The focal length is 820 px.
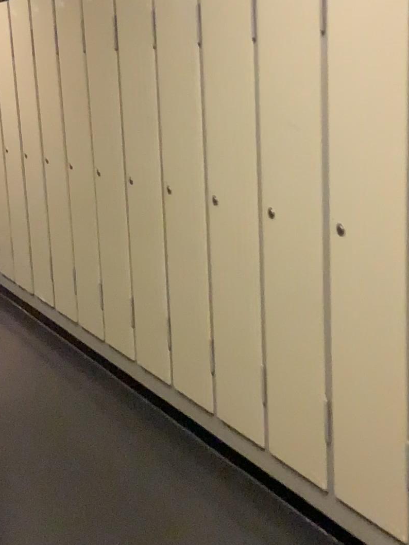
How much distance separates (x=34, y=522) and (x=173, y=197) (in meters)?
1.17

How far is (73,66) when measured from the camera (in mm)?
3594

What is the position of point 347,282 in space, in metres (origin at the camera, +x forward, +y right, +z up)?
(2.16, 0.38, -0.03)

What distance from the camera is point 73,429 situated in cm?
325

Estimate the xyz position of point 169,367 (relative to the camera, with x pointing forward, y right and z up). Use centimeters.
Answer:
(320, -13, -37)

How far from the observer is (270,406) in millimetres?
2593

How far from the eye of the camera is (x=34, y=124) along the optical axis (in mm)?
4161

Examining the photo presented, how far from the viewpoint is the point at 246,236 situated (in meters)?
2.54

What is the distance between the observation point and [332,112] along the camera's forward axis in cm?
209

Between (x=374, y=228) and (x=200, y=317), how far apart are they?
1.00m

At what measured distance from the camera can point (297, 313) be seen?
2.38m

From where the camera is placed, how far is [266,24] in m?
2.27

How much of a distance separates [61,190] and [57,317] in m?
0.73

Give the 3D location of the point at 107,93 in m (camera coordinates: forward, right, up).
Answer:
(3.30, -0.39, 0.73)

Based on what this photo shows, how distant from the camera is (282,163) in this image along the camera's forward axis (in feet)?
7.61
